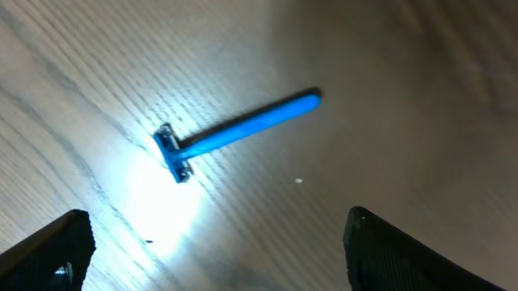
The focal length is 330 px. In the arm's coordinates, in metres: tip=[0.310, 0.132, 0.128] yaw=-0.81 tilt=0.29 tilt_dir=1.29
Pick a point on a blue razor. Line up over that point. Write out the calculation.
Blue razor: pixel (232, 132)
Going straight down, the gripper lands at: (239, 117)
Error right in the image: about -0.005 m
Error up in the image: about -0.009 m
Image right, in the arm's axes = (cos(yaw), sin(yaw)) = (cos(-0.81), sin(-0.81)) = (0.689, -0.724)
Image up, in the arm's axes = (-sin(yaw), cos(yaw)) = (0.724, 0.689)
Move = error right * image right + error up * image up = -0.005 * (0.689, -0.724) + (-0.009) * (0.724, 0.689) = (-0.010, -0.003) m
Target = tip + move = (0.310, 0.132) + (-0.010, -0.003) = (0.300, 0.129) m
Distance to move = sqrt((-0.010)^2 + (-0.003)^2) = 0.010 m
Lined up already (within 0.02 m)? 0.010 < 0.02, so yes
